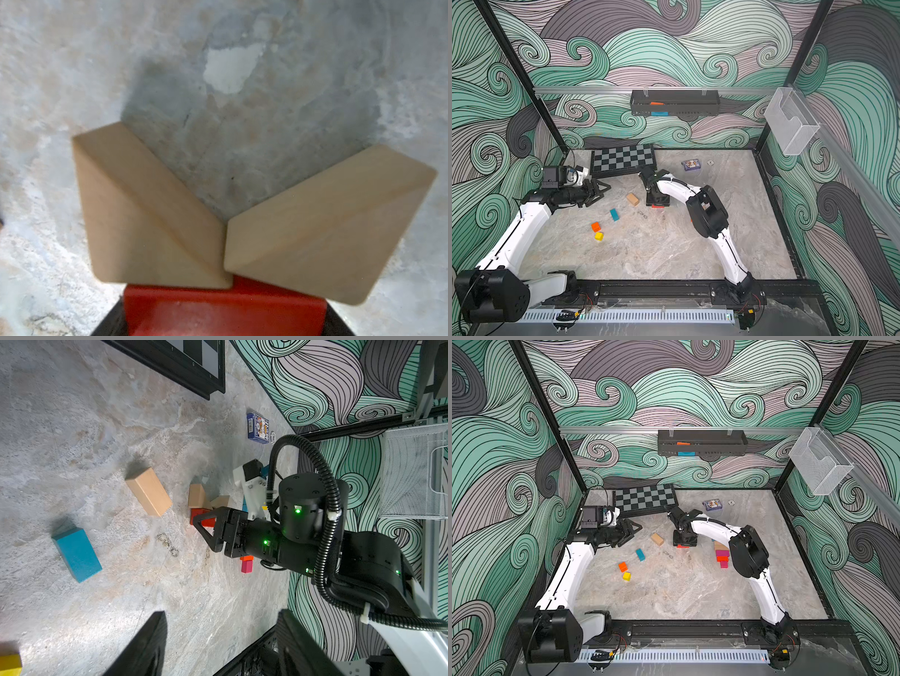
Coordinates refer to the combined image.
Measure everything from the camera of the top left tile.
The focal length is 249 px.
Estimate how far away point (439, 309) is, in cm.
10.7
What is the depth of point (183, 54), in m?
0.081
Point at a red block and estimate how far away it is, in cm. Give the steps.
Location: (224, 332)
Endpoints: (125, 317), (323, 329)
Span in the image = √((323 - 125)² + (329 - 317)²) = 198 px
Actual span ≈ 6.0 cm
Depth = focal length × actual span / span in the image = 249 × 6.0 / 198 = 7.5 cm
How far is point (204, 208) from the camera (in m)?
0.090
